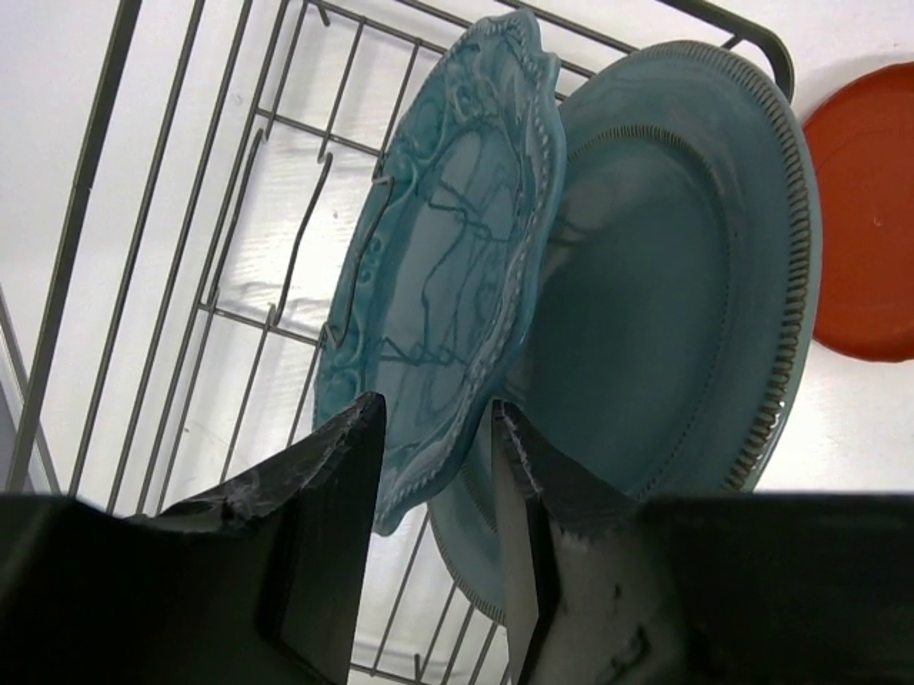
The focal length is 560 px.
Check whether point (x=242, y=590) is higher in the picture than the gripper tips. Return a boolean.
False.
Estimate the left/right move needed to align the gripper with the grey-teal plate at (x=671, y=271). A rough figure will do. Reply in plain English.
My estimate is 7 centimeters to the right.
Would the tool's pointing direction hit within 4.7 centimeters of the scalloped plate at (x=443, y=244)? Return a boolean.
True
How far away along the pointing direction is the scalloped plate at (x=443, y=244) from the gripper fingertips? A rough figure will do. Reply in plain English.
Something like 11 centimeters.
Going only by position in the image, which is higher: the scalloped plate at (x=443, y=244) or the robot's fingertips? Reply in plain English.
In the image, the scalloped plate at (x=443, y=244) appears higher than the robot's fingertips.
